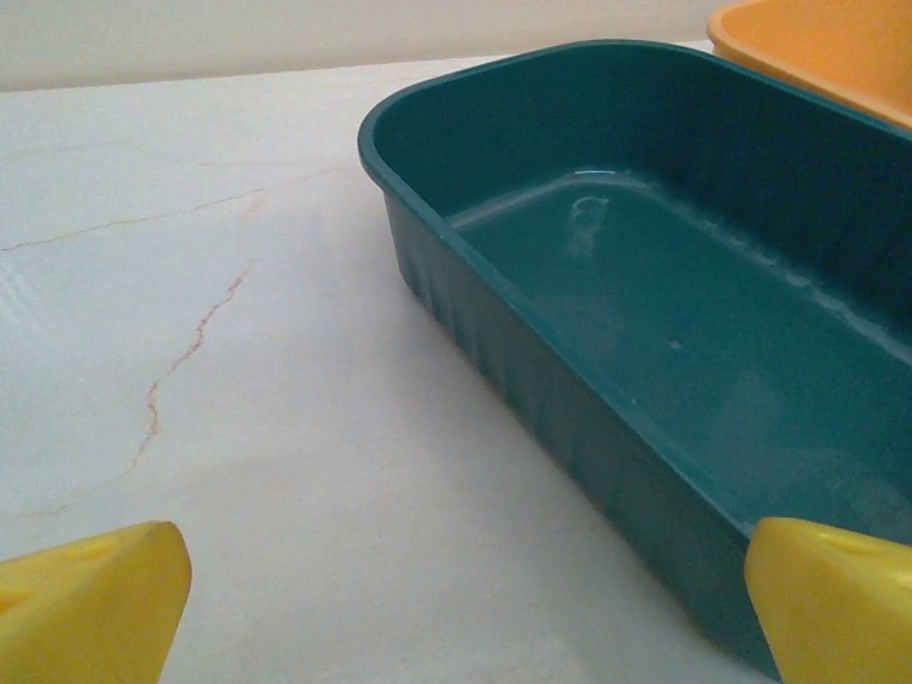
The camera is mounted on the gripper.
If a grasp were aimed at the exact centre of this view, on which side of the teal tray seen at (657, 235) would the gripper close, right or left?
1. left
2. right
1

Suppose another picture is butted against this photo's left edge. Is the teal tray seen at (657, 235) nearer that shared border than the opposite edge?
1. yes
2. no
2

